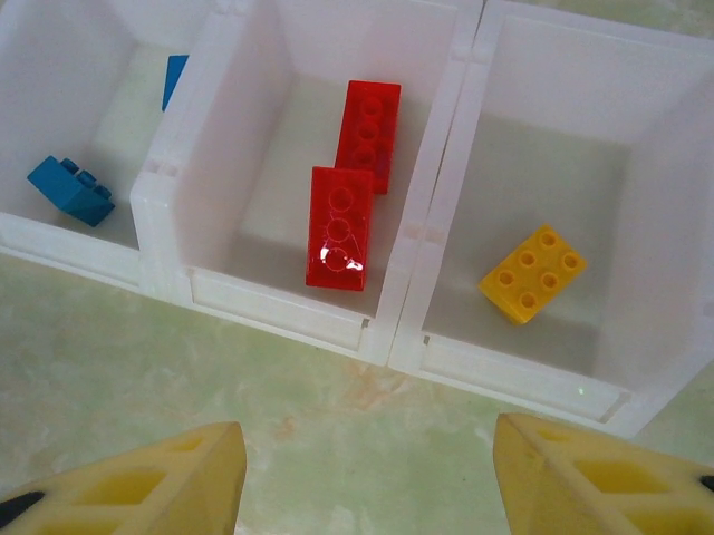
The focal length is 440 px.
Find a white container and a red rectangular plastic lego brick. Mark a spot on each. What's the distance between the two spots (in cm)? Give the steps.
White container: pixel (591, 144), depth ≈ 26.7 cm
Red rectangular plastic lego brick: pixel (365, 147), depth ≈ 25.2 cm
Difference across the image ≈ 14.1 cm
Depth difference = 26.7 - 25.2 = 1.5 cm
Straight-line distance = √(difference across the image² + depth difference²) = √(14.1² + 1.5²) = 14.2 cm
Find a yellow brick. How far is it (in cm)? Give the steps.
Pixel: (537, 272)
Edge pixels: (498, 306), (567, 244)
Size in the image = √((567 - 498)² + (306 - 244)²) = 93 px
Physical size ≈ 5.0 cm
Distance from the camera = focal length × physical size / size in the image = 440 × 5.0 / 93 = 23.7 cm
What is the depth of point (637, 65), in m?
0.207
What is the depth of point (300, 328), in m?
0.219
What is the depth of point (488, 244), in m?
0.257
